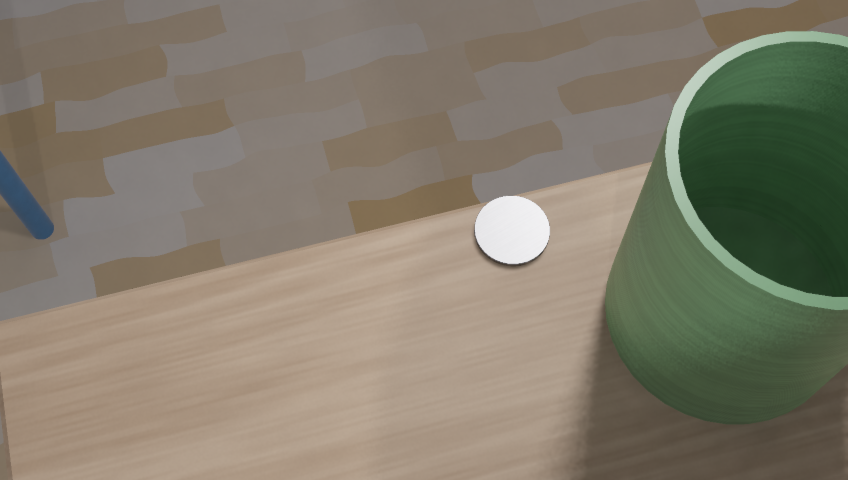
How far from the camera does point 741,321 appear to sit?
264 mm

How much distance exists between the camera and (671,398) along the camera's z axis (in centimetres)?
32.8

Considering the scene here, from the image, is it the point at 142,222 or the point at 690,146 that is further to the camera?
the point at 142,222

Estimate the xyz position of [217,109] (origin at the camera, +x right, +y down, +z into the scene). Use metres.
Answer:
(-0.261, -0.165, 1.403)

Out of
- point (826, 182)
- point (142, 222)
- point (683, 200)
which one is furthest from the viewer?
point (142, 222)

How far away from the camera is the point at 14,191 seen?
1220 millimetres

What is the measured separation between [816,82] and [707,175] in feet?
0.179

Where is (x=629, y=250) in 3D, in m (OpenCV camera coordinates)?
(0.057, 0.003, 0.306)

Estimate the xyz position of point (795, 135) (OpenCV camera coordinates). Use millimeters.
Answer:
(104, -29, 311)

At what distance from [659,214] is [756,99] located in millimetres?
52

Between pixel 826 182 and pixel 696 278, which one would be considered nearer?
pixel 696 278

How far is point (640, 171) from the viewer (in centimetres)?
36.7

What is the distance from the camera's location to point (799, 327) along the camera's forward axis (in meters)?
0.256

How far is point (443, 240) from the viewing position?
357mm

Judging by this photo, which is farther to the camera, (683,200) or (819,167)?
(819,167)

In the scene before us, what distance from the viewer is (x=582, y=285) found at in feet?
1.149

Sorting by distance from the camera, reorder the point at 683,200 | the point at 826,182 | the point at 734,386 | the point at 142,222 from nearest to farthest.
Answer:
the point at 683,200
the point at 734,386
the point at 826,182
the point at 142,222

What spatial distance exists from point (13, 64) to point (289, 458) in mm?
1241

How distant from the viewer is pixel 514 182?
4.459 ft

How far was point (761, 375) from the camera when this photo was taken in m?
0.289

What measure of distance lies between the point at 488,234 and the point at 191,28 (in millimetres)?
1177

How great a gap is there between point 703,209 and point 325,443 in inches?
5.54
